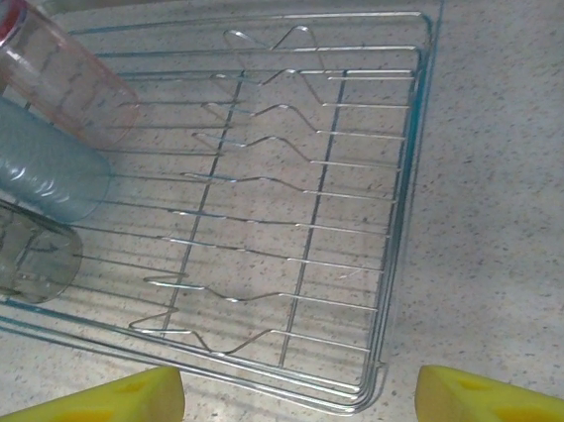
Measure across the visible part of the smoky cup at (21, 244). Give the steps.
Real span ≈ 8.0 cm
Opposite edges: (2, 295), (33, 213)
Span in pixels = √((33 − 2)² + (295 − 213)²) = 88 px
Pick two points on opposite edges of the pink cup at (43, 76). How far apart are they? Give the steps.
Real span ≈ 6.9 cm
Opposite edges: (25, 98), (73, 40)
Span in pixels = √((73 − 25)² + (98 − 40)²) = 75 px
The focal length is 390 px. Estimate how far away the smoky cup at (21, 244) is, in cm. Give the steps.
Depth = focal length × real span ÷ span in pixels = 390 × 8.0 ÷ 88 = 35.5 cm
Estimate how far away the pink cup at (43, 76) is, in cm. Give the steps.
Depth = focal length × real span ÷ span in pixels = 390 × 6.9 ÷ 75 = 35.9 cm
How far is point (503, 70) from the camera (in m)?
0.354
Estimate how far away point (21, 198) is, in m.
0.353
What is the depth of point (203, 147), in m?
0.418
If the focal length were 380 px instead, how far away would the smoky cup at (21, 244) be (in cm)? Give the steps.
Depth = focal length × real span ÷ span in pixels = 380 × 8.0 ÷ 88 = 34.5 cm
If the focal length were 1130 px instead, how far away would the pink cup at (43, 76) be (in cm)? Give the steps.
Depth = focal length × real span ÷ span in pixels = 1130 × 6.9 ÷ 75 = 104.0 cm
